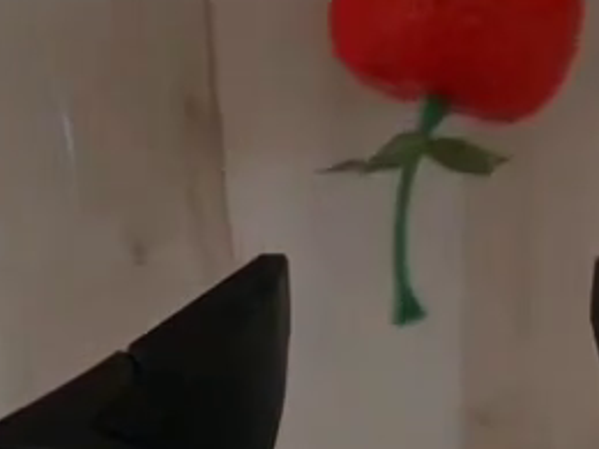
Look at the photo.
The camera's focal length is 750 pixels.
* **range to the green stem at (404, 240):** 15.4cm
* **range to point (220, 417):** 7.7cm
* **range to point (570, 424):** 17.8cm
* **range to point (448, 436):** 17.7cm
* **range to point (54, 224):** 14.9cm
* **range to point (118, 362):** 7.6cm
